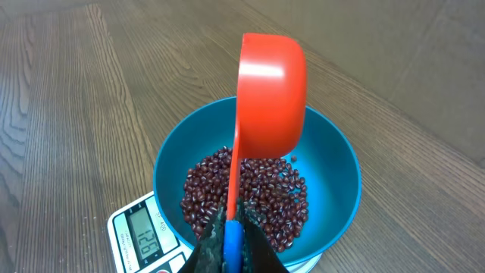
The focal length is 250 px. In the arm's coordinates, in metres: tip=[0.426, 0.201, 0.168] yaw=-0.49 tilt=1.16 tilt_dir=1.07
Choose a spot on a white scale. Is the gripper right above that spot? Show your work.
White scale: pixel (148, 249)
Going straight down, the gripper lands at: (239, 225)
Error right in the picture ~ -0.087 m
Error up in the picture ~ 0.038 m (as if seen from straight overhead; perspective puts the point's pixel below the landing spot)
Picture right, in the arm's axes = (cos(yaw), sin(yaw)) = (cos(-0.49), sin(-0.49)) = (0.882, -0.471)
Picture up, in the arm's axes = (-sin(yaw), cos(yaw)) = (0.471, 0.882)
Move = error right * picture right + error up * picture up = -0.087 * (0.882, -0.471) + 0.038 * (0.471, 0.882) = (-0.059, 0.074) m
Target = tip + move = (0.426, 0.201) + (-0.059, 0.074) = (0.367, 0.275) m
Length of the move = sqrt((-0.059)**2 + 0.074**2) = 0.095 m
Lined up (within 0.02 m)? 0.095 >= 0.02, so no
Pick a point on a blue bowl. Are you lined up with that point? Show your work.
Blue bowl: pixel (327, 163)
Going straight down, the gripper lands at: (239, 225)
Error right in the picture ~ 0.085 m
Error up in the picture ~ 0.102 m
Picture right, in the arm's axes = (cos(yaw), sin(yaw)) = (cos(-0.49), sin(-0.49)) = (0.882, -0.471)
Picture up, in the arm's axes = (-sin(yaw), cos(yaw)) = (0.471, 0.882)
Move = error right * picture right + error up * picture up = 0.085 * (0.882, -0.471) + 0.102 * (0.471, 0.882) = (0.123, 0.050) m
Target = tip + move = (0.426, 0.201) + (0.123, 0.050) = (0.549, 0.251) m
Length of the move = sqrt(0.123**2 + 0.050**2) = 0.133 m
Lined up (within 0.02 m)? 0.133 >= 0.02, so no
